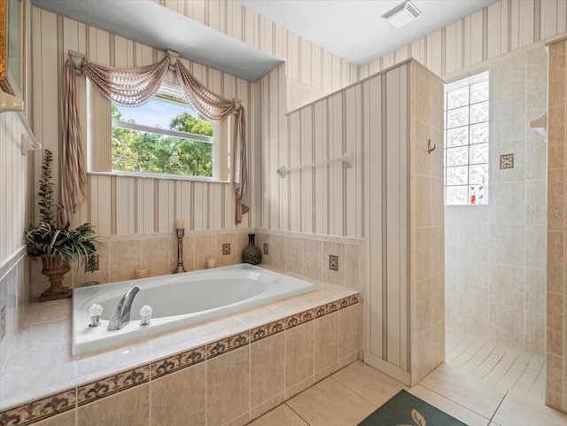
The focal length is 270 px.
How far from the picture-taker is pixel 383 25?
2.43 metres

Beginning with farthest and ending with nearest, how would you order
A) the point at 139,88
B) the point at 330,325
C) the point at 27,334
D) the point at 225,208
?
the point at 225,208
the point at 139,88
the point at 330,325
the point at 27,334

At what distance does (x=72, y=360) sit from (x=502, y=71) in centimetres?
322

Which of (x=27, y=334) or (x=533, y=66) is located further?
(x=533, y=66)

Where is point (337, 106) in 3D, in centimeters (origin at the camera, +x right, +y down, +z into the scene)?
(41, -80, 205)

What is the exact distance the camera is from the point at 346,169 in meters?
2.00

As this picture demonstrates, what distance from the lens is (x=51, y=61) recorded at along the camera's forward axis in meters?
1.90

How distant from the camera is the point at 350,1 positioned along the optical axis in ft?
7.08

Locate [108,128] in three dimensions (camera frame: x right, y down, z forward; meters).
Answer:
(-1.36, -0.65, 2.12)

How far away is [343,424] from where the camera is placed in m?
1.32

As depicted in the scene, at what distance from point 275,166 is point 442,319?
6.02ft

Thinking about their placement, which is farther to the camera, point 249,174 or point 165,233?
point 249,174

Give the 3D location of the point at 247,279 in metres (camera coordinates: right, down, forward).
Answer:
(-0.31, 0.57, 2.33)

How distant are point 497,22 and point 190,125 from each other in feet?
8.81

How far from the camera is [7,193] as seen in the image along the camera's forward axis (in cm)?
120

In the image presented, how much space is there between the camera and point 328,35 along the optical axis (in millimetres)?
2584

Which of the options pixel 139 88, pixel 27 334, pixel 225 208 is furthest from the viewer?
pixel 225 208

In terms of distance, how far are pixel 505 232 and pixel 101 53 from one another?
11.3ft

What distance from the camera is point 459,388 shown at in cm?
160

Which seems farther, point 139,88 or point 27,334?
point 139,88

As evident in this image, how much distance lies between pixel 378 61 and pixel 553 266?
2523 mm

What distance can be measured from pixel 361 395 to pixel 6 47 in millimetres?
2178

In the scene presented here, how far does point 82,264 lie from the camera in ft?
6.52
